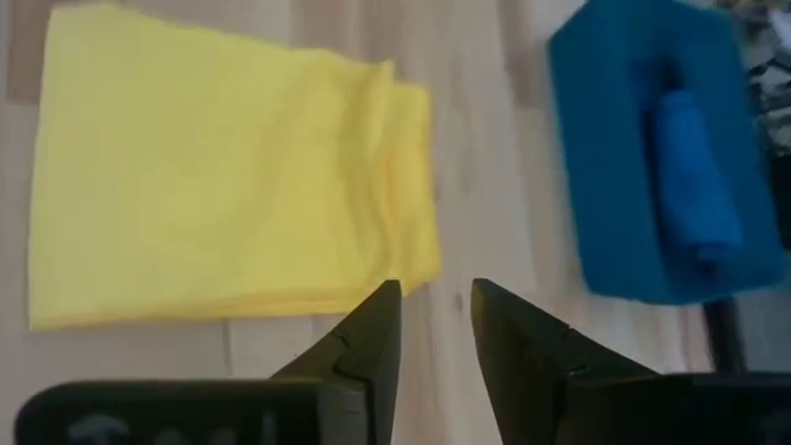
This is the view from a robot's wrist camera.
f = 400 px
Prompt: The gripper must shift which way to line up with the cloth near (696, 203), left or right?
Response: right

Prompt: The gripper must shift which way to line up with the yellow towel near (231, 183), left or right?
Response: left

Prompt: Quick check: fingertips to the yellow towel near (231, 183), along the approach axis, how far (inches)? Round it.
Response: ~5 inches

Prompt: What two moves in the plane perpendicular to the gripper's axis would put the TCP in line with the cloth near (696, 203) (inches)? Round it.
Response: 10 inches to the right / 2 inches down

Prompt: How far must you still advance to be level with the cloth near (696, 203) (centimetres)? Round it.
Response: ~24 centimetres

